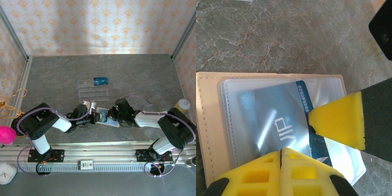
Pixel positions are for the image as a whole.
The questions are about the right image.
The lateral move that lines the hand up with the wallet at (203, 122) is 4.0 cm left.
